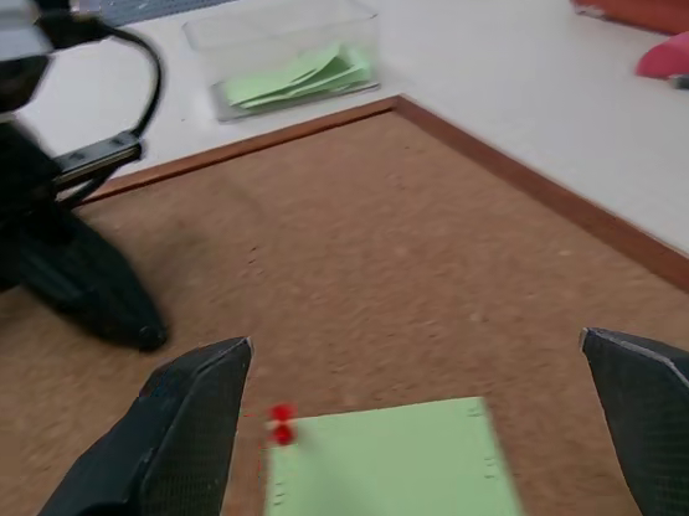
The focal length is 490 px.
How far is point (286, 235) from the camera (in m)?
0.243
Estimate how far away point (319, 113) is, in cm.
38.0
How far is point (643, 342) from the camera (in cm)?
8.7
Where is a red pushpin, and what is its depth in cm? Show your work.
Position in the image: (281, 429)
Endpoints: (281, 404), (283, 444)
Size in the image = sqrt((283 - 281)^2 + (444 - 404)^2) = 40 px
Physical size: about 1.3 cm
Distance = focal length * physical size / size in the image = 490 * 1.3 / 40 = 15.9 cm
